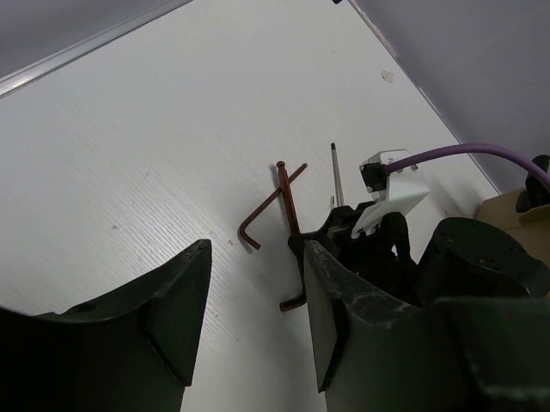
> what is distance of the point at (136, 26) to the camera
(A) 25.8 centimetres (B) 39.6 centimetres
B
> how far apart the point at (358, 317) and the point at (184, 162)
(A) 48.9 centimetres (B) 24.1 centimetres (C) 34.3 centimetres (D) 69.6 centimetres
C
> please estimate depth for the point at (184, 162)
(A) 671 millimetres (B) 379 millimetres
B
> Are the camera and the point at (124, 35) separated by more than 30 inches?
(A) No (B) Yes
A
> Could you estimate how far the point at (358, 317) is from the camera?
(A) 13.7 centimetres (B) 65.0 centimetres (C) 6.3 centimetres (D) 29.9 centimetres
C
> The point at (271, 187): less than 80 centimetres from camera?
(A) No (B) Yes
B
